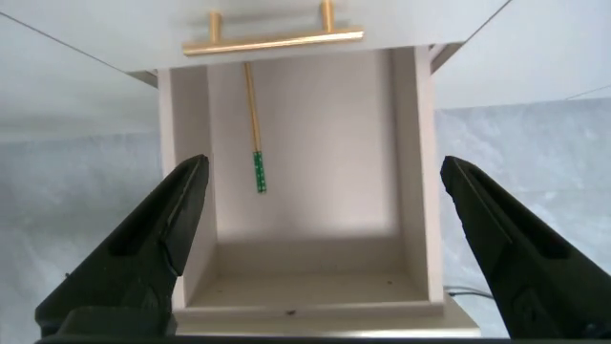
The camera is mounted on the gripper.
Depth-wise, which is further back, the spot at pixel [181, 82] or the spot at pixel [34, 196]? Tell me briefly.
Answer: The spot at pixel [34, 196] sits farther back.
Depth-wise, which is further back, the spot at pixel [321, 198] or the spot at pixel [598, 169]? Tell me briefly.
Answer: The spot at pixel [598, 169] sits farther back.
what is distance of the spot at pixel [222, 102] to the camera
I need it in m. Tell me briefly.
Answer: Close to 0.543 m.
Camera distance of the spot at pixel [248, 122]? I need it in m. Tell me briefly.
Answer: Estimated at 0.548 m.
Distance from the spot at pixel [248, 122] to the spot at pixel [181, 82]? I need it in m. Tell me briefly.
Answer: About 0.132 m, straight-line.
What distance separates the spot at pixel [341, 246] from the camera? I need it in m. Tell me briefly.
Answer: Maybe 0.536 m.
